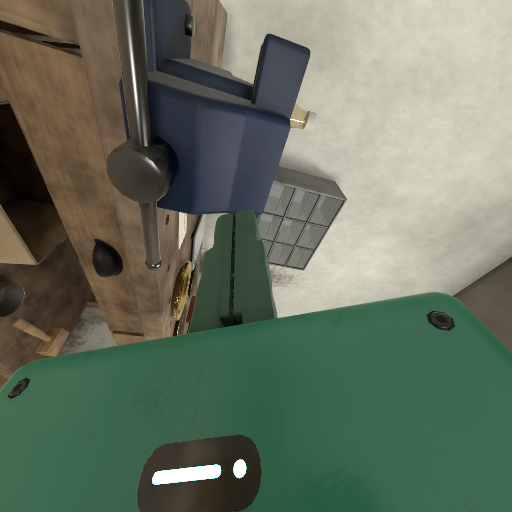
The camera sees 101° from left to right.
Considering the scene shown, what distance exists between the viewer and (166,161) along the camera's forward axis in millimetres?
112

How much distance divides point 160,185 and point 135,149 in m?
0.02

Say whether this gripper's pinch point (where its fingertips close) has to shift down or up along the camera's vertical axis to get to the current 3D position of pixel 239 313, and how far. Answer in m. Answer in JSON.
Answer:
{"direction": "down", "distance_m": 0.048}

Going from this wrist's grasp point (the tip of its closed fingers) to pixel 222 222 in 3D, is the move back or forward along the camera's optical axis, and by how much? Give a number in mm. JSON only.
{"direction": "back", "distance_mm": 29}

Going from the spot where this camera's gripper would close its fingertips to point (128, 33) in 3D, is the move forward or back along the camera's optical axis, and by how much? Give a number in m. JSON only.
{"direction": "back", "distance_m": 0.065}

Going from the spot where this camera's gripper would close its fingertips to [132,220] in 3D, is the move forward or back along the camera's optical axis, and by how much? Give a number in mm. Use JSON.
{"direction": "forward", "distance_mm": 148}

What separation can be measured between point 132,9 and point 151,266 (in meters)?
0.13

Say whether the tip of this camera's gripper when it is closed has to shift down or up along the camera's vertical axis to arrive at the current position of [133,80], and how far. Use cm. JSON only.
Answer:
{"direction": "up", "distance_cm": 4.3}

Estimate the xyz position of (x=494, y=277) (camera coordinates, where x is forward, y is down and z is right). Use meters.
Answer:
(1.257, 0.129, 1.429)

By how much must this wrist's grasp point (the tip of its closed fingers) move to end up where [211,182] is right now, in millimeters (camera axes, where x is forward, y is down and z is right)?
(3, -22, -20)

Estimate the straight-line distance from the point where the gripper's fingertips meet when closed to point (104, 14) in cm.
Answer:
19.1

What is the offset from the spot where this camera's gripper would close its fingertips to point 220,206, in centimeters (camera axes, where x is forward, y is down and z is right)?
(2.1, -0.9, -1.6)

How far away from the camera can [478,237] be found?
110.4 centimetres

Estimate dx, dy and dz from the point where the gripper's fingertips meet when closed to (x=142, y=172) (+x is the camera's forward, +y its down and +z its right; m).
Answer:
(-0.038, -0.013, -0.046)

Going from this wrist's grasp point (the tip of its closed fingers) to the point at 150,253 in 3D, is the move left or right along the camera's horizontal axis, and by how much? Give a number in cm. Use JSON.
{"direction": "left", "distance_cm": 6.5}

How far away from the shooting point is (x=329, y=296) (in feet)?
4.77

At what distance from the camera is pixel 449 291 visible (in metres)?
1.42

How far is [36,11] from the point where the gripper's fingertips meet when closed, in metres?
0.27

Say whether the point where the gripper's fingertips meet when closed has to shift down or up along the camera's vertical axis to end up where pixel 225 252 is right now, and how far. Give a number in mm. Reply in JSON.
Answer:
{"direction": "down", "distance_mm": 28}

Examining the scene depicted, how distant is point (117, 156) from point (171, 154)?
28 millimetres
